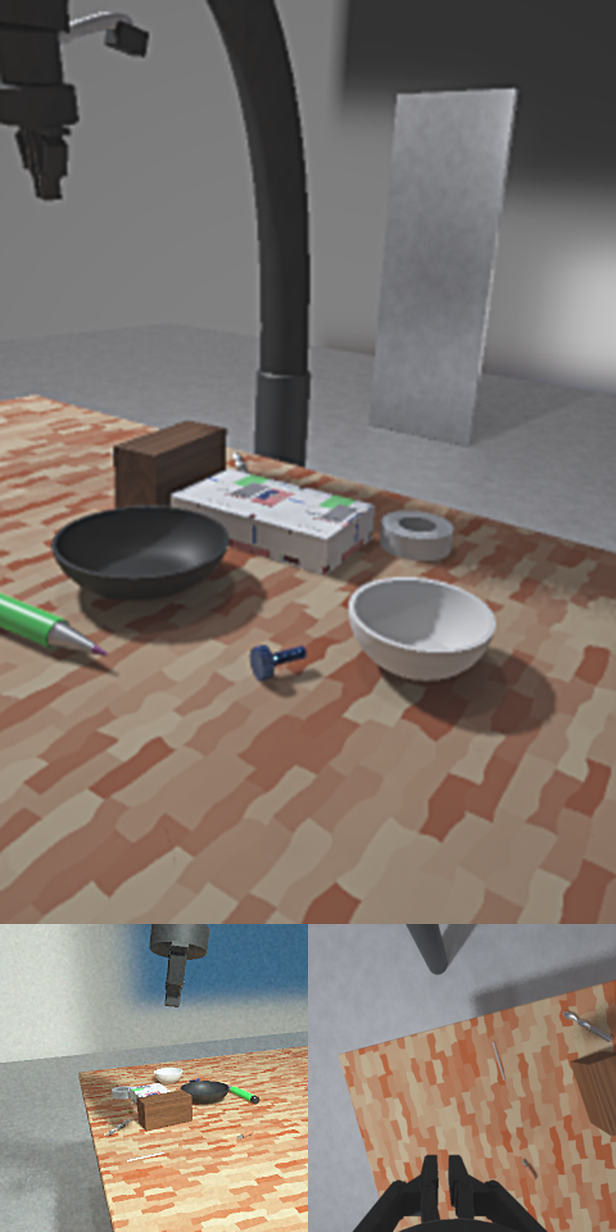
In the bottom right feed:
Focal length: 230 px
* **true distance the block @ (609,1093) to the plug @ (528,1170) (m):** 0.178
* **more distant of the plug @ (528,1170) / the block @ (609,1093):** plug
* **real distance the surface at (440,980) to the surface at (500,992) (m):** 0.269
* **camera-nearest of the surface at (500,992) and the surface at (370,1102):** surface at (370,1102)
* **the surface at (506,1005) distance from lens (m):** 1.047
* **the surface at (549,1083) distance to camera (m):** 0.405
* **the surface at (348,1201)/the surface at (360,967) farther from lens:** surface at (348,1201)
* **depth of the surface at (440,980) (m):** 1.036
